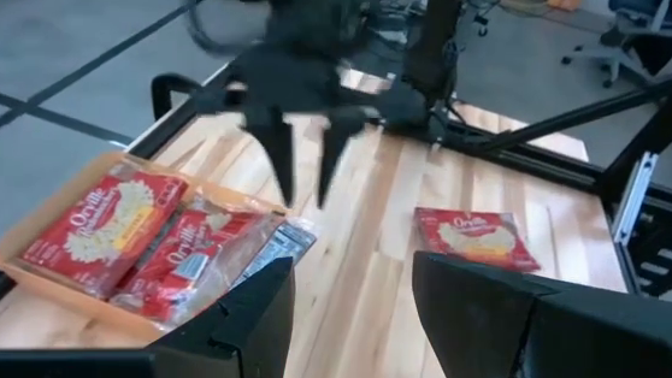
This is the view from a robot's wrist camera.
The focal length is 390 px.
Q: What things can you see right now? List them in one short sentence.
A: I can see red Orville packets, an orange-brown tray, a wooden table, a second robot gripper, black metal framing, office chairs and my own gripper's fingers.
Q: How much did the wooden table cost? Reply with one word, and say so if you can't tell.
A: Unknown
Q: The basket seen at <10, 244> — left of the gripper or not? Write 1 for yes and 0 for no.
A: 1
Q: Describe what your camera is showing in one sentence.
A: A blurry dark robot gripper hangs over a wooden table that has a tray of packets on the left and a single red packet on the right, with my own black gripper fingers in the foreground.
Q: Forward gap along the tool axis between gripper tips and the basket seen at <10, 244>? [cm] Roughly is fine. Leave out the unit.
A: 26
